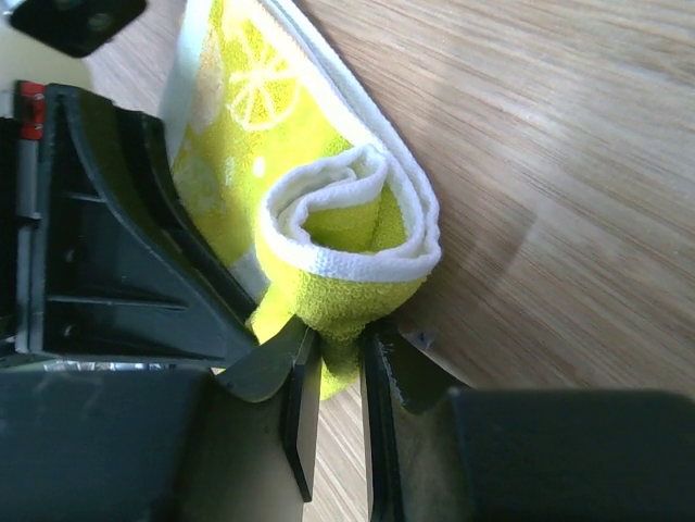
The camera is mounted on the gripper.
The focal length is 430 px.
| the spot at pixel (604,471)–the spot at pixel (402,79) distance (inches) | 4 |
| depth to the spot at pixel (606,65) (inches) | 3 |
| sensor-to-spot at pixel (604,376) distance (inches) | 4 |
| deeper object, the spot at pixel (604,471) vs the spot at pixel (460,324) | spot at pixel (460,324) |
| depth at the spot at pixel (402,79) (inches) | 5 |
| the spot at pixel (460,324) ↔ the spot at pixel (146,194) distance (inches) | 5 |
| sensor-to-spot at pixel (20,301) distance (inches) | 6 |
